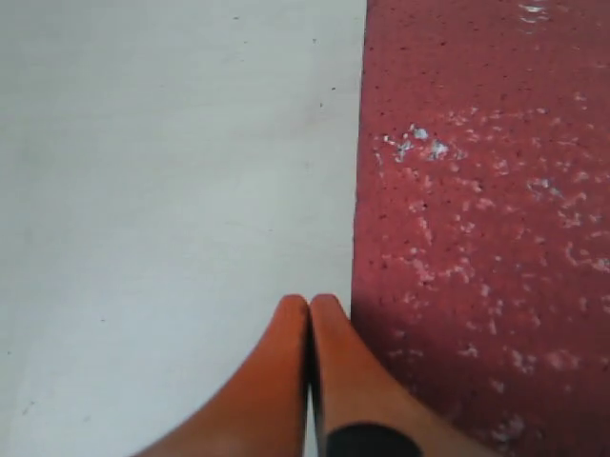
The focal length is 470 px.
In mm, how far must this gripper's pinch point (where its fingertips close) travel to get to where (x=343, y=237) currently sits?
107

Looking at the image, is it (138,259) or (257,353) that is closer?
(257,353)

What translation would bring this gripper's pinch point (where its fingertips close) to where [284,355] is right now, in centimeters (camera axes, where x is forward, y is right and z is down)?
(-3.3, -0.5, -0.5)

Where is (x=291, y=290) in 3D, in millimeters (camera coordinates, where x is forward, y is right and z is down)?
(216, -6, 38)

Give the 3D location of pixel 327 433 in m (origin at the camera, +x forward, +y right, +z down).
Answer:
(0.063, 0.003, 0.030)

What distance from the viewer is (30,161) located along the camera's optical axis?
0.819ft

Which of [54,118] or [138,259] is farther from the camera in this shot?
[54,118]

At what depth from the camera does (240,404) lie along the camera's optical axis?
71 mm

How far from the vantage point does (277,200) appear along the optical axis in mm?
233

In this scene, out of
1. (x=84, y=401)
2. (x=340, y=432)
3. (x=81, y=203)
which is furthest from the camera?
(x=81, y=203)

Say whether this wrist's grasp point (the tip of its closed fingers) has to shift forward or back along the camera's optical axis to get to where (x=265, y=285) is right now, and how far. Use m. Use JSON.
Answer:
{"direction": "forward", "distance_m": 0.098}

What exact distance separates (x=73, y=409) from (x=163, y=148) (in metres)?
0.129

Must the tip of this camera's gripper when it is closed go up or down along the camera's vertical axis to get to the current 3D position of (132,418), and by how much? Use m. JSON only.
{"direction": "down", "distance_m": 0.057}

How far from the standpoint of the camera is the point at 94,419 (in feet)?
0.657

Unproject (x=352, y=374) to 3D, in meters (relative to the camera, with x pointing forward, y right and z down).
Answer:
(0.079, 0.008, 0.028)

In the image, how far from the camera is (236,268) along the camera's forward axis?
0.726 feet

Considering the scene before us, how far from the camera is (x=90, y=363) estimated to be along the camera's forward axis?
0.686 ft

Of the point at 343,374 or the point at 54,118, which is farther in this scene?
the point at 54,118

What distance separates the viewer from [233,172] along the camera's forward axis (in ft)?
0.787

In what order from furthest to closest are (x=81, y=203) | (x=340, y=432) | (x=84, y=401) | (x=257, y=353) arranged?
1. (x=81, y=203)
2. (x=84, y=401)
3. (x=257, y=353)
4. (x=340, y=432)

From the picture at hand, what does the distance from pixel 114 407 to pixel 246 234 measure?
3.64 inches

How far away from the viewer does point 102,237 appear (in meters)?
0.231

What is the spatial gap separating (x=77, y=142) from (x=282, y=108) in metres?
0.111

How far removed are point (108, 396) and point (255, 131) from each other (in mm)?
142

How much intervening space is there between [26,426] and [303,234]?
145 millimetres

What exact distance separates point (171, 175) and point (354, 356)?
0.588 feet

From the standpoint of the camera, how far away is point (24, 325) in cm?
21.7
